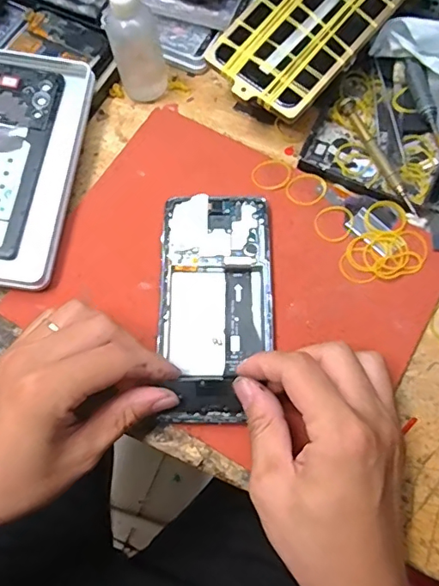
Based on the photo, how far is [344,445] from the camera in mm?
241

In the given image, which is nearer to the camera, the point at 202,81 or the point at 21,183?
the point at 21,183

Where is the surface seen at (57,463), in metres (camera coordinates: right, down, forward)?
(-0.087, 0.092, 0.272)

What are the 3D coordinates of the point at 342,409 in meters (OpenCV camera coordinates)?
(0.060, 0.057, 0.249)

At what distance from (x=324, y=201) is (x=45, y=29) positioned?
27.2cm

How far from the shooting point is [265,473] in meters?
0.263

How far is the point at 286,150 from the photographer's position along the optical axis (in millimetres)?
393

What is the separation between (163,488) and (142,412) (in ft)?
2.429

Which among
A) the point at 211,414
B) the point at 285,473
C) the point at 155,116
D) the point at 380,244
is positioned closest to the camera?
the point at 285,473

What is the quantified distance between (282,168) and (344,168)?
0.153ft

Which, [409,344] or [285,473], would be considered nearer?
[285,473]

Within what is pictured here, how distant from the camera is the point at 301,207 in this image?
1.211ft

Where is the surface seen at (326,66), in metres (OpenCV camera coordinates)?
(0.077, -0.162, 0.365)

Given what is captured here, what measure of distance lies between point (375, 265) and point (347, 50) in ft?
0.508

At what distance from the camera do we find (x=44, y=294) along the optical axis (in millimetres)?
348

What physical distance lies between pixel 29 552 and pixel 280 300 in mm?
331

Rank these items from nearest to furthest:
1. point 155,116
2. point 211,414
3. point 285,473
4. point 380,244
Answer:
point 285,473 < point 211,414 < point 380,244 < point 155,116

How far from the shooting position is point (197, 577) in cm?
45.6

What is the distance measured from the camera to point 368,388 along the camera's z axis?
27.3cm

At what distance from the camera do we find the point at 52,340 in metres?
0.286

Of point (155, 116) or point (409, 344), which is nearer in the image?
point (409, 344)

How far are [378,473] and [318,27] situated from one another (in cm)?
30.4

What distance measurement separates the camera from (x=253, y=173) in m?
0.381
